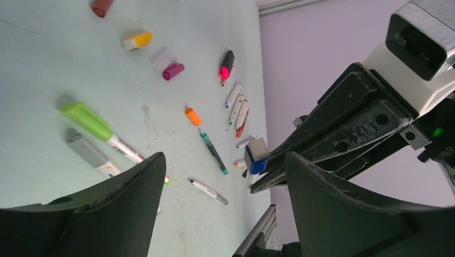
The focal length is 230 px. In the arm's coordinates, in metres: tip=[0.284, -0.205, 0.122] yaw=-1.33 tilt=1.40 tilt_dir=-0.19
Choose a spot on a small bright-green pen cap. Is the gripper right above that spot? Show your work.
Small bright-green pen cap: pixel (76, 111)
Going straight down, the gripper lands at: (225, 156)
Gap right in the image ≈ -0.030 m
Gap up in the image ≈ 0.035 m
Image right, in the arm's axes = (cos(yaw), sin(yaw)) = (cos(-1.33), sin(-1.33)) = (0.238, -0.971)
Image up, in the arm's axes = (-sin(yaw), cos(yaw)) = (0.971, 0.238)
Move = gap right × image right + gap up × image up = -0.030 × (0.238, -0.971) + 0.035 × (0.971, 0.238) = (0.027, 0.037) m
Target = tip + move = (0.284, -0.205) + (0.027, 0.037) = (0.311, -0.168) m
Length of the move = √(0.027² + 0.037²) = 0.046 m
Lined up (within 0.02 m)? 0.046 ≥ 0.02, so no
